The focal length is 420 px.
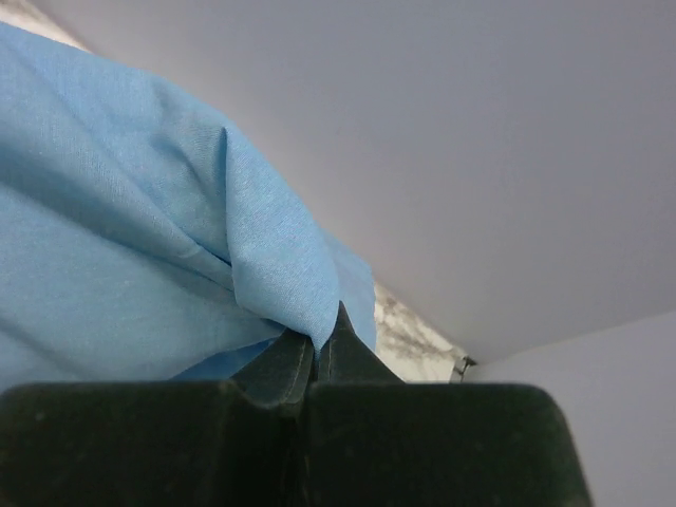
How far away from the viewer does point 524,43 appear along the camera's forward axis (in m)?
0.358

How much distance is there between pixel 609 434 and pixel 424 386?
1.767 feet

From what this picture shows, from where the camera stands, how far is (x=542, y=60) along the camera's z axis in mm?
360

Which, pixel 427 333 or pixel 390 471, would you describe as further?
pixel 427 333

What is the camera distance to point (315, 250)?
12.1 centimetres

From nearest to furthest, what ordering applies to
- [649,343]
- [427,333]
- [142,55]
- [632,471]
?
[632,471]
[649,343]
[142,55]
[427,333]

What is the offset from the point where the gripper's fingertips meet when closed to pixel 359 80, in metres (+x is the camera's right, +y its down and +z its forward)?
(0.026, -0.208, 0.297)

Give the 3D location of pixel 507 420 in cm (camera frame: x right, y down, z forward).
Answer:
(1.3, 1.3, 3.2)

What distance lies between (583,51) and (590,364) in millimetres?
379

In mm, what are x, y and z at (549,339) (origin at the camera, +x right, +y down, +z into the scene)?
(305, 122, 602)

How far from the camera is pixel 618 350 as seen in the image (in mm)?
506

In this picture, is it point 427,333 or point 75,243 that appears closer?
point 75,243

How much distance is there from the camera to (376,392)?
0.111ft

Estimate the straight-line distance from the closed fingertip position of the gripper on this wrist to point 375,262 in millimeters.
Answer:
499

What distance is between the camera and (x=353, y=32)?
1.351 feet

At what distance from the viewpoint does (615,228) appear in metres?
0.439

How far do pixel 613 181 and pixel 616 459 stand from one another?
289 mm

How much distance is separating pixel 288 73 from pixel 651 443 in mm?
549

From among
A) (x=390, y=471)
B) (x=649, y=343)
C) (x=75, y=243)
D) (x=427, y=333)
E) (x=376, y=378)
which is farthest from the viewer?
(x=427, y=333)

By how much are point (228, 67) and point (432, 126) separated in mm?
259

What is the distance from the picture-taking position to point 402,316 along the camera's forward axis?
2.194 feet

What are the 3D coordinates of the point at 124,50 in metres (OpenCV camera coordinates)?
(-0.294, -0.279, 0.556)

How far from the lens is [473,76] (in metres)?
0.394

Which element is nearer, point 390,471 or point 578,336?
point 390,471

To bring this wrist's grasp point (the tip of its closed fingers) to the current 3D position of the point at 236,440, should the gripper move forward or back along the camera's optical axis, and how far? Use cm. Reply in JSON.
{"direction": "back", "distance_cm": 10.9}

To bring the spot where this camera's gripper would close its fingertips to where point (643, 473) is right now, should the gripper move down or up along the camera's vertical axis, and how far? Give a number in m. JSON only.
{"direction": "down", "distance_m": 0.193}

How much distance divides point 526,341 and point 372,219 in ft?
0.994
